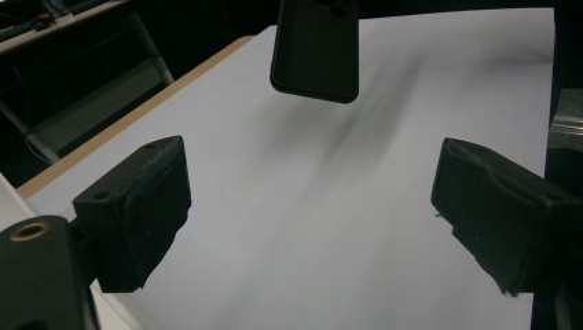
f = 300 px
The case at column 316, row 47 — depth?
Somewhere near 0.276 m.
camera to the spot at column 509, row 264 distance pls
0.070 m.
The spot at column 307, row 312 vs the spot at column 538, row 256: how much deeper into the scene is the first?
Around 0.122 m deeper.
